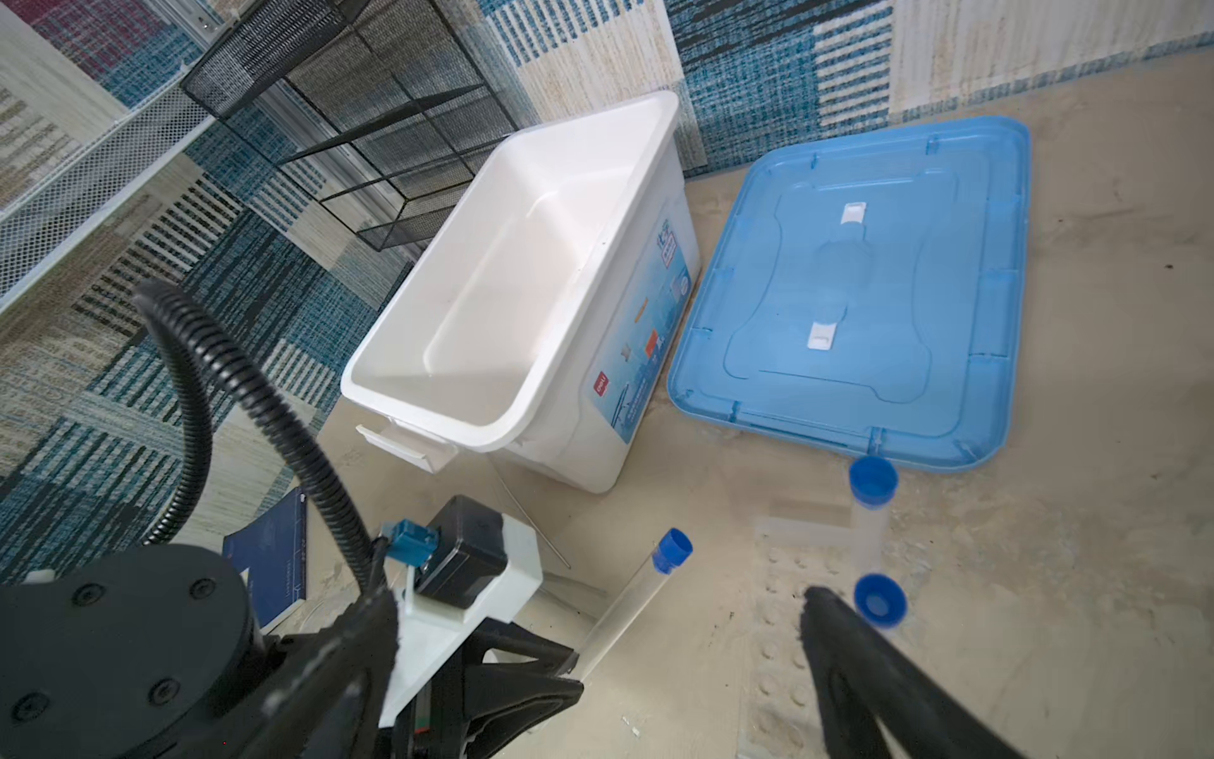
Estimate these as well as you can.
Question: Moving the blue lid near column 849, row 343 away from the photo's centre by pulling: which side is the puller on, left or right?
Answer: right

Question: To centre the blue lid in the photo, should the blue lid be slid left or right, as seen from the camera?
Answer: left

